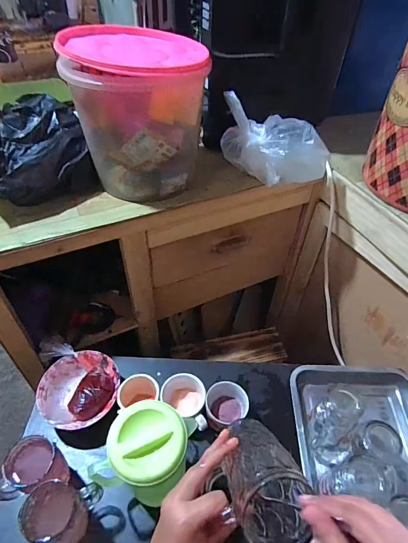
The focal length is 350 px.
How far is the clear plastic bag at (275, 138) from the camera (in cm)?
71.5
